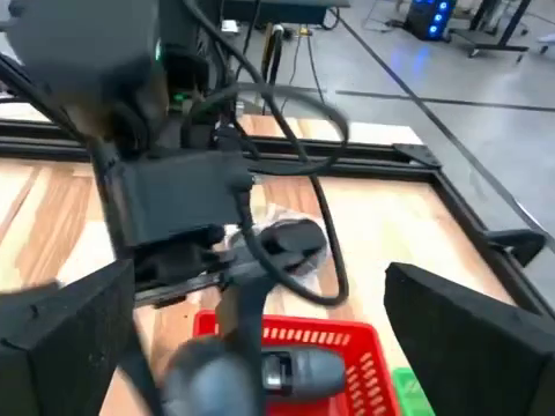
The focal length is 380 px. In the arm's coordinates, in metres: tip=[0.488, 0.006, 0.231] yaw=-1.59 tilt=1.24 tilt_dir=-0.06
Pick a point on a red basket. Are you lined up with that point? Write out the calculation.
Red basket: pixel (338, 334)
Where the gripper would land if it went straight down: below the image
Error right in the image ≈ 0.106 m
Error up in the image ≈ 0.105 m
Image right, in the arm's axes = (cos(yaw), sin(yaw)) = (cos(-1.59), sin(-1.59)) = (-0.019, -1.000)
Image up, in the arm's axes = (-sin(yaw), cos(yaw)) = (1.000, -0.019)
Move = error right × image right + error up × image up = 0.106 × (-0.019, -1.000) + 0.105 × (1.000, -0.019) = (0.103, -0.108) m
Goal = tip + move = (0.488, 0.006) + (0.103, -0.108) = (0.591, -0.102) m
Distance to move = √(0.103² + (-0.108)²) = 0.149 m
Lined up (within 0.02 m)? 0.149 ≥ 0.02, so no
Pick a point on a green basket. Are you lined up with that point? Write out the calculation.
Green basket: pixel (411, 394)
Where the gripper would land if it went straight down: below the image
Error right in the image ≈ 0.151 m
Error up in the image ≈ 0.056 m
Image right, in the arm's axes = (cos(yaw), sin(yaw)) = (cos(-1.59), sin(-1.59)) = (-0.019, -1.000)
Image up, in the arm's axes = (-sin(yaw), cos(yaw)) = (1.000, -0.019)
Move = error right × image right + error up × image up = 0.151 × (-0.019, -1.000) + 0.056 × (1.000, -0.019) = (0.053, -0.152) m
Goal = tip + move = (0.488, 0.006) + (0.053, -0.152) = (0.541, -0.146) m
Distance to move = √(0.053² + (-0.152)²) = 0.161 m
Lined up (within 0.02 m)? 0.161 ≥ 0.02, so no
